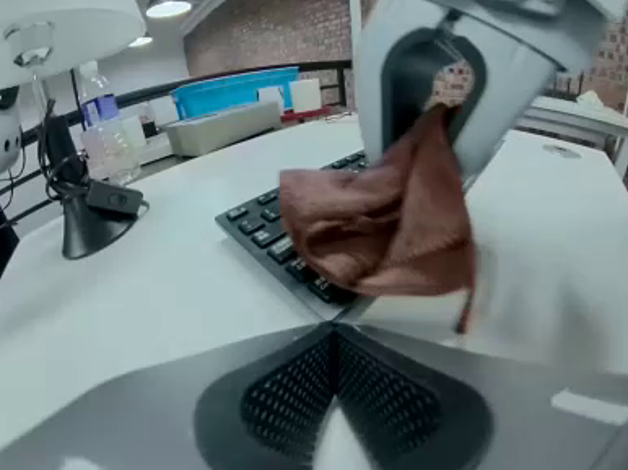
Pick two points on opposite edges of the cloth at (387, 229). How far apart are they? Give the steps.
True span: about 7.7 cm
Edges: (295, 248), (468, 214)
Span in pixels = sqrt((468 - 295)^2 + (248 - 214)^2) = 176 px
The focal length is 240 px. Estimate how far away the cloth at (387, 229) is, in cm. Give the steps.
Distance from the camera = focal length * true span / span in pixels = 240 * 7.7 / 176 = 10.5 cm
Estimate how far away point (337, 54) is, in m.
2.376
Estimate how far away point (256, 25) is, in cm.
303.0
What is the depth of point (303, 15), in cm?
244.7
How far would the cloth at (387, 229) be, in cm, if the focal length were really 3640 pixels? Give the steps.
Distance from the camera = focal length * true span / span in pixels = 3640 * 7.7 / 176 = 159.2 cm
